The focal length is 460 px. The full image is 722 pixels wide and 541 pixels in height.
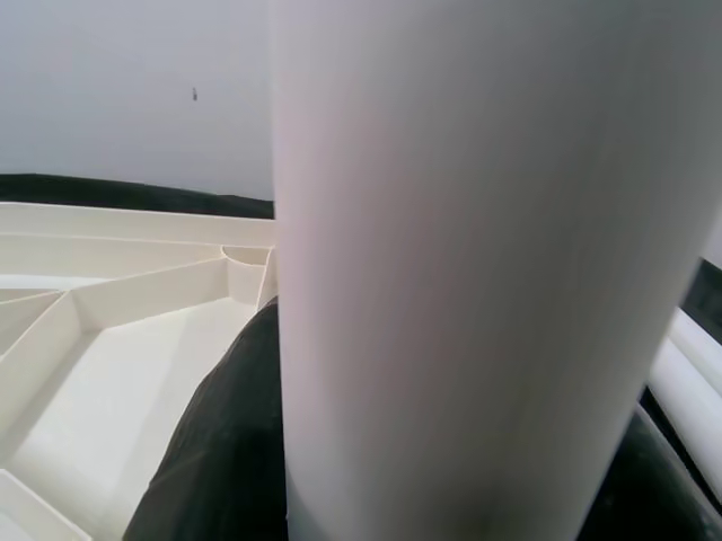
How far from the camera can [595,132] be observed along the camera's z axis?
0.145ft

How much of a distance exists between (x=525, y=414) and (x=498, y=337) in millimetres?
12

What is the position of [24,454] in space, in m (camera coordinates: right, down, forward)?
(-0.190, 0.107, 0.256)

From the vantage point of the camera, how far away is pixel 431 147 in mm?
48

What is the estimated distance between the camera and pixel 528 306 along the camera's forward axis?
0.169ft

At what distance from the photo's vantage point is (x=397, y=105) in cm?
4.8

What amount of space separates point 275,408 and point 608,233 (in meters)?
0.047

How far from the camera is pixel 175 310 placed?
0.375 m

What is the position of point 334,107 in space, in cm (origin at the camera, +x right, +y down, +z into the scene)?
(-0.3, -1.8, 5.1)

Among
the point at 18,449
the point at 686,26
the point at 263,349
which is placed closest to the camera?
the point at 686,26

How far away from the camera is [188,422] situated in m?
0.062

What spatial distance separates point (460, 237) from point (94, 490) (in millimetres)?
269

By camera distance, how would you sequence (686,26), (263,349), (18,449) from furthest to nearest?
1. (18,449)
2. (263,349)
3. (686,26)

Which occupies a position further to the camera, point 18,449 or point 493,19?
point 18,449

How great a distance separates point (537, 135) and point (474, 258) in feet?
0.047

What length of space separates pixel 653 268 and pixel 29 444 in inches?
12.79

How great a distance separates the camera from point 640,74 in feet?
0.139

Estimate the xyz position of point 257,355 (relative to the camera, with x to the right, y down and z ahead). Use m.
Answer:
(-0.015, 0.014, 0.068)

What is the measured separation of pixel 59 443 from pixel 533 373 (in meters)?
0.300

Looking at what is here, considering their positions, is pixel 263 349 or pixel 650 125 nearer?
pixel 650 125

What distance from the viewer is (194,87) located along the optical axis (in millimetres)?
451

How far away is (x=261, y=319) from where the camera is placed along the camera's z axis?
2.93 inches
